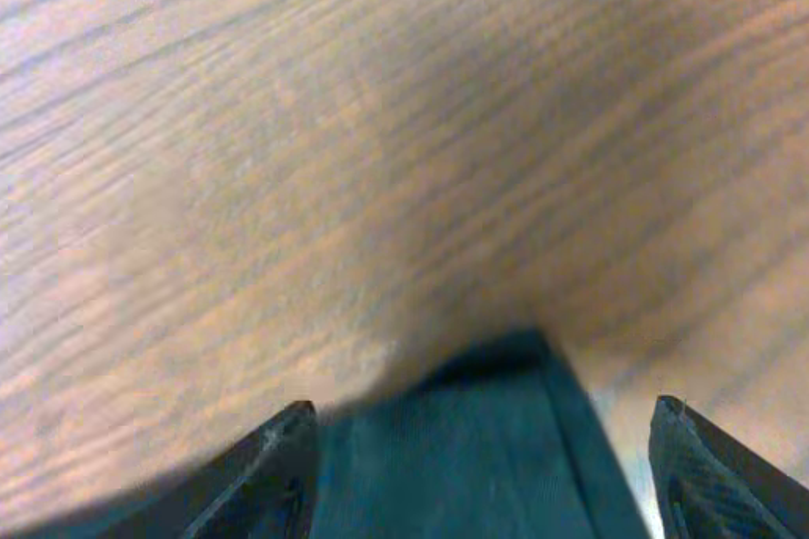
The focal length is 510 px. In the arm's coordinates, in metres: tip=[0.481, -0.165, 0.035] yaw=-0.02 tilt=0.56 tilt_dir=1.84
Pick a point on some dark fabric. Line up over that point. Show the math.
Dark fabric: at (476, 459)
Spot straight below the gripper: (506, 403)
Error right in the image ≈ -0.008 m
Error up in the image ≈ -0.015 m
Image right, in the arm's axes = (cos(yaw), sin(yaw)) = (cos(-0.02), sin(-0.02)) = (1.000, -0.020)
Image up, in the arm's axes = (-sin(yaw), cos(yaw)) = (0.020, 1.000)
Move = error right × image right + error up × image up = -0.008 × (1.000, -0.020) + (-0.015) × (0.020, 1.000) = (-0.008, -0.015) m
New position = tip + move = (0.481, -0.165) + (-0.008, -0.015) = (0.473, -0.180) m
Length of the move = √((-0.008)² + (-0.015)²) = 0.017 m
Lined up before the move (within 0.02 m)? 0.017 < 0.02, so yes
